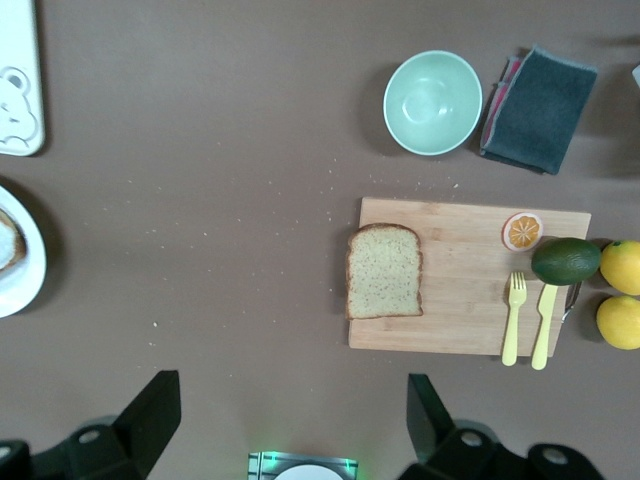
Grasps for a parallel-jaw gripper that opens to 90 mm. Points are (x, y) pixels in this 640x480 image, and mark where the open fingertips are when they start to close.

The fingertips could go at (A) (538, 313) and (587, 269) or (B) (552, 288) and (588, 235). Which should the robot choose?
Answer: B

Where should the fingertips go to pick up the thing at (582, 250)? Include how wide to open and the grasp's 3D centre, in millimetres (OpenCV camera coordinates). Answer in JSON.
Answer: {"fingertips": [[538, 282], [587, 235]], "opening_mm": 89, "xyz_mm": [332, 25, 530]}

